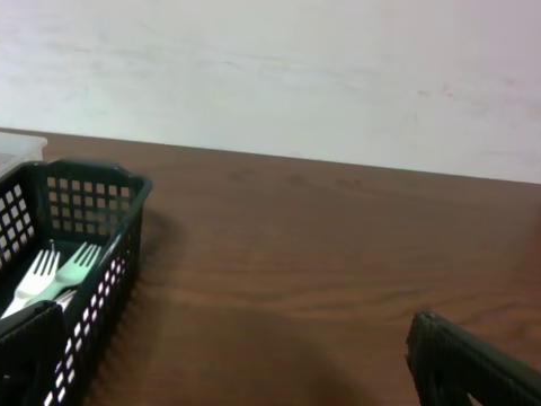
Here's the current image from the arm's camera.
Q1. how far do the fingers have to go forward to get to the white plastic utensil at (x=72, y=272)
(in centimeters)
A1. 20.3 cm

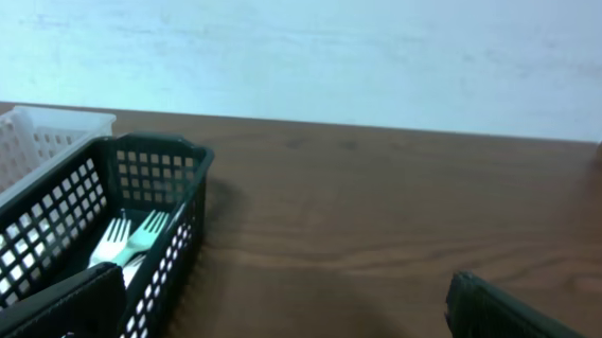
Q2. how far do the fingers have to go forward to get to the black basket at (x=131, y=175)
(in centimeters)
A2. 25.4 cm

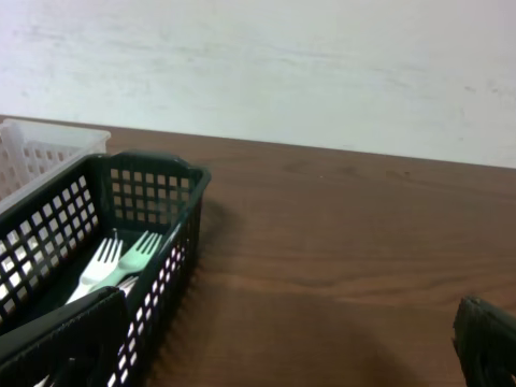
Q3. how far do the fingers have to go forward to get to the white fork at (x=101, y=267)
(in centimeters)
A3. 19.5 cm

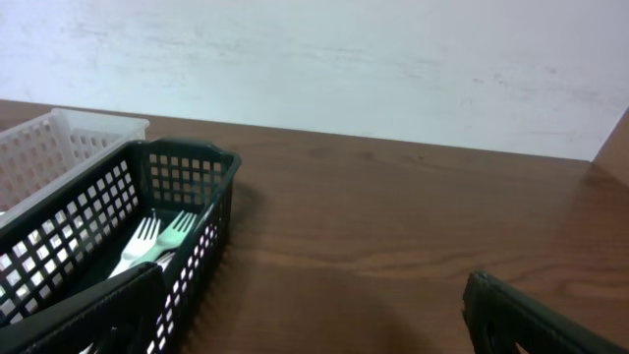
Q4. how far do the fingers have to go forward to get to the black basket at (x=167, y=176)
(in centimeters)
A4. 25.2 cm

